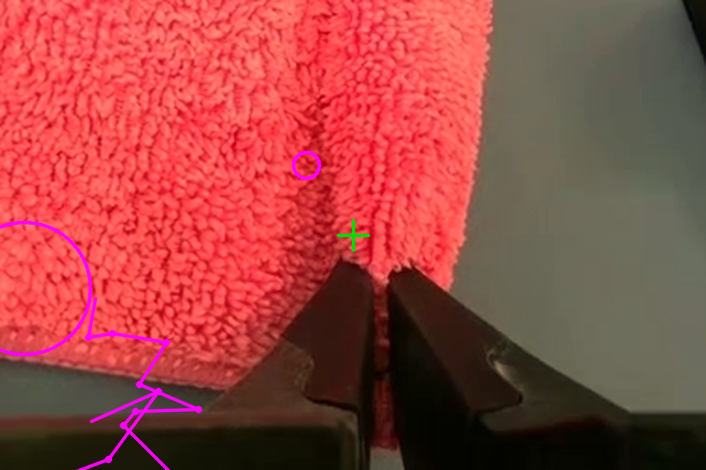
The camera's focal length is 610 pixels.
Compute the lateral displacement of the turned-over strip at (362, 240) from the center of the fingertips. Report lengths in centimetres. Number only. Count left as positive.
0.3
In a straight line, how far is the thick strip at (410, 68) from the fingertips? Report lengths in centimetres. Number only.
4.2
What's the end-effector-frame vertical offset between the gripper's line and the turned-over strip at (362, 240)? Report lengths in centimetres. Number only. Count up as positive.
1.0
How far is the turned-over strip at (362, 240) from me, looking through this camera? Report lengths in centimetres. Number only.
10.6
